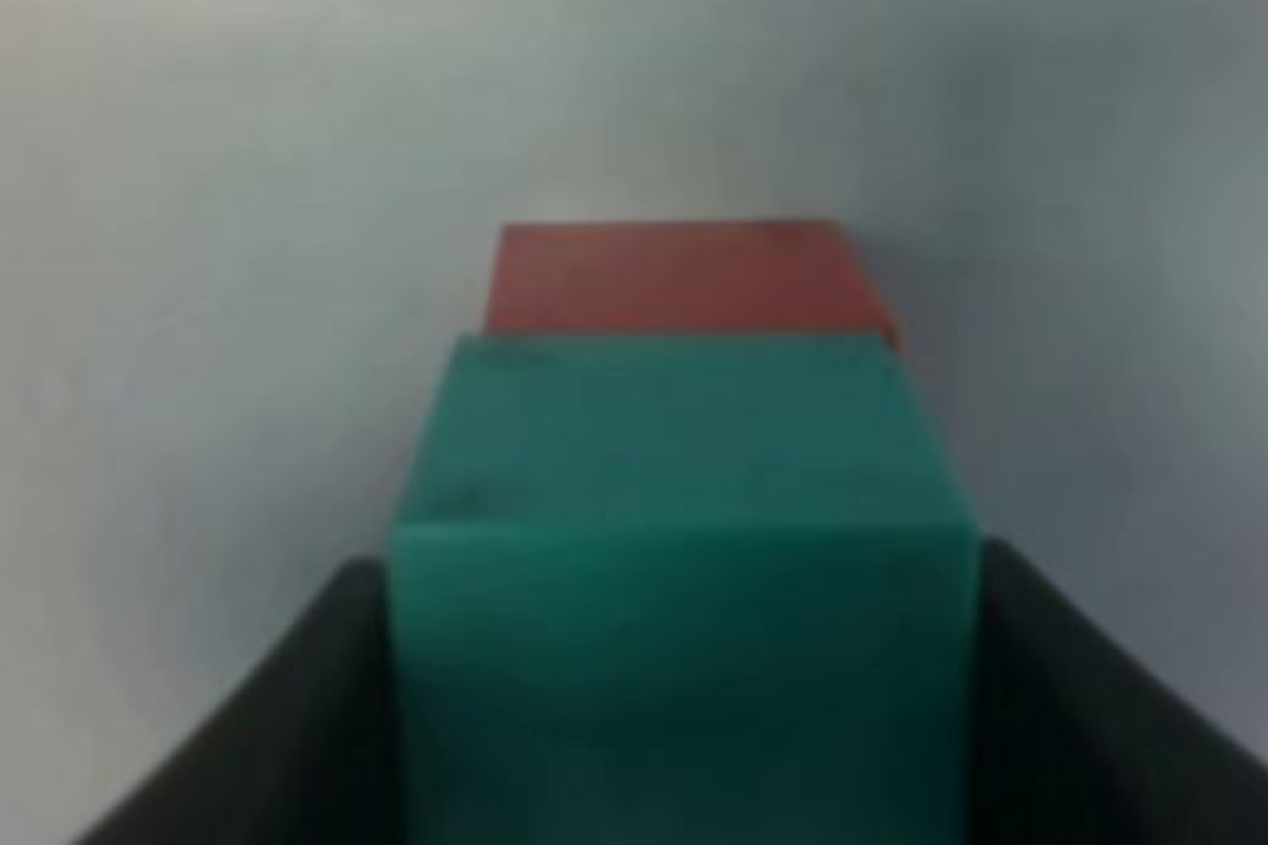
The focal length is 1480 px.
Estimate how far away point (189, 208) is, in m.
0.168
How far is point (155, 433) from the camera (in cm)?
17.5
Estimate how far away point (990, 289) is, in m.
0.178
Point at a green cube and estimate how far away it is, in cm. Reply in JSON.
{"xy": [680, 528], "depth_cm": 10.8}
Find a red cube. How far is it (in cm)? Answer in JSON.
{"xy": [680, 277], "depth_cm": 15.6}
